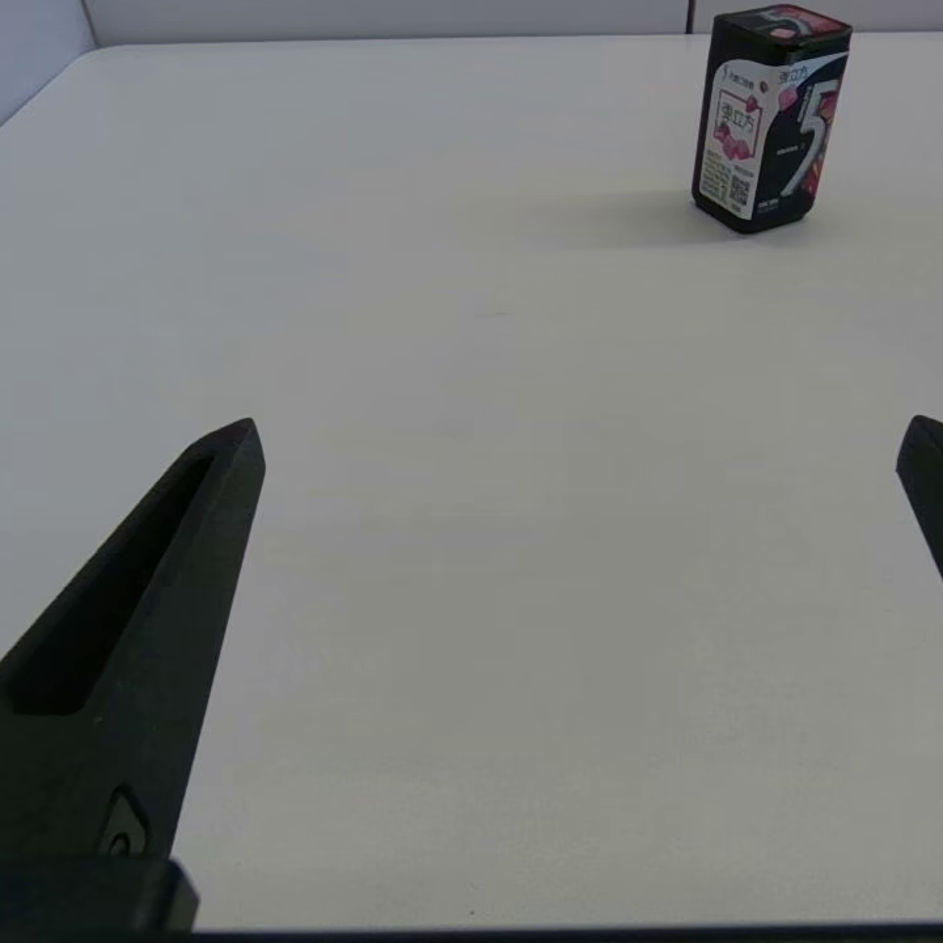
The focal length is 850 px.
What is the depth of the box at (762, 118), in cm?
34.3
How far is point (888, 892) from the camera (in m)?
0.164
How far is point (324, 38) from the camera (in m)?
0.573
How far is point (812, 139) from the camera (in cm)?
34.2
